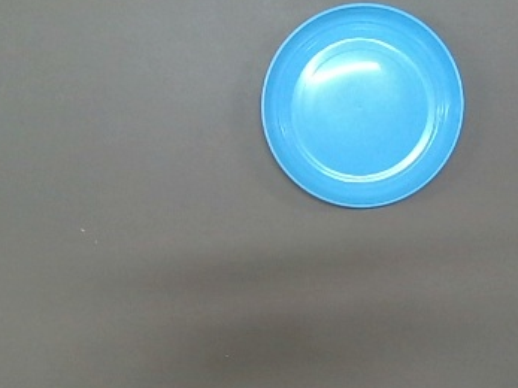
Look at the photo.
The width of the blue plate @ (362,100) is eight inches.
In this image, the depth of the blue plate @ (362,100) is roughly twenty-three inches.
